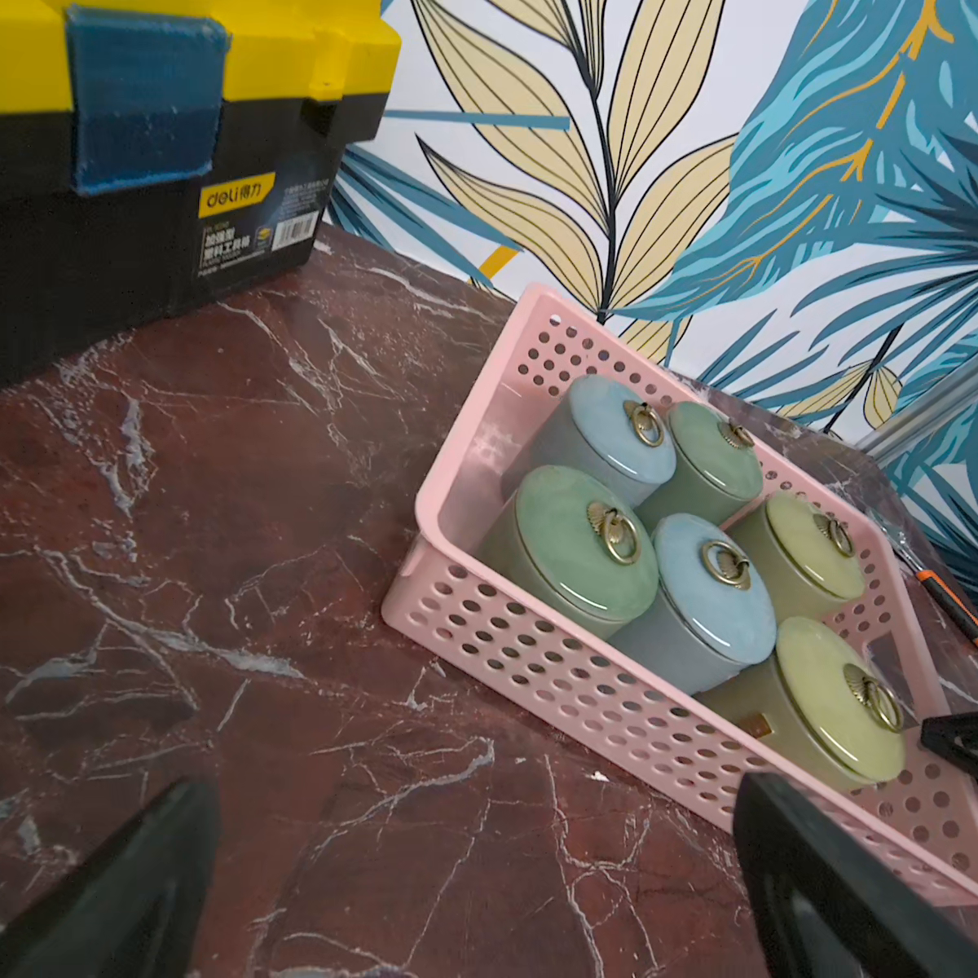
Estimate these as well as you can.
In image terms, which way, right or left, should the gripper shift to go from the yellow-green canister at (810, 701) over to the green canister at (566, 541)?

Left.

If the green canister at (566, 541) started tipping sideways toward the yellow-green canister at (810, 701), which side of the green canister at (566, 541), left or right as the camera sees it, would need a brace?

Right.

